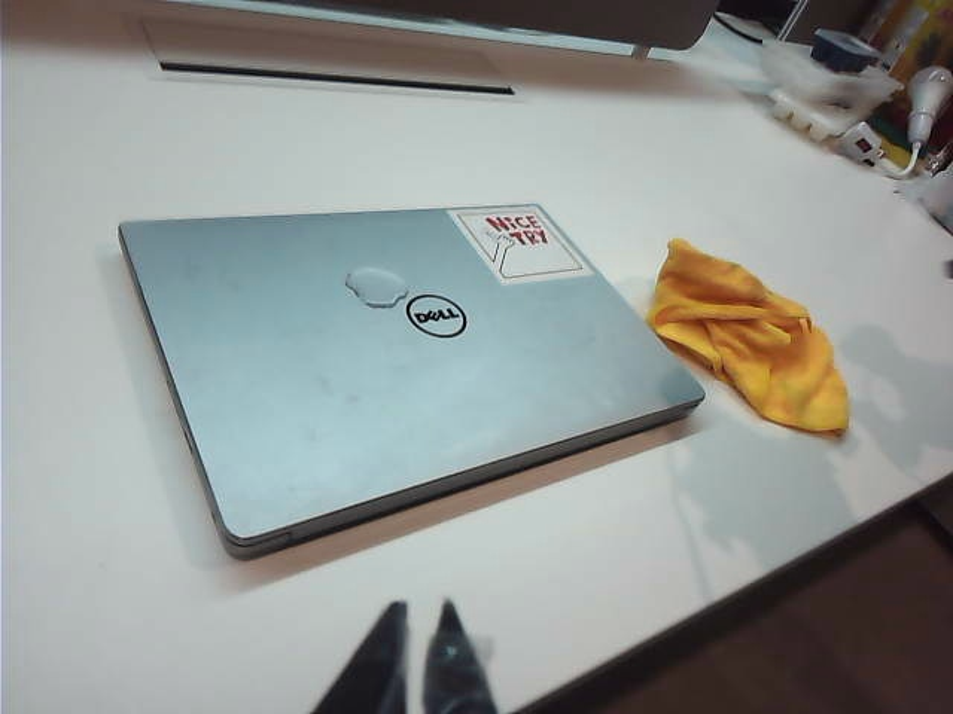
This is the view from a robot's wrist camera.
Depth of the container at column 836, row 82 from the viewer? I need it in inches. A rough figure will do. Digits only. 38
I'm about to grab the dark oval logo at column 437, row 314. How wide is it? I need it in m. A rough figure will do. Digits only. 0.04
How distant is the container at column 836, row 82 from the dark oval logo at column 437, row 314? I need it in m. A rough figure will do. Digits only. 0.84
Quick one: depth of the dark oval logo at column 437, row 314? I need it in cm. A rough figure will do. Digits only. 44
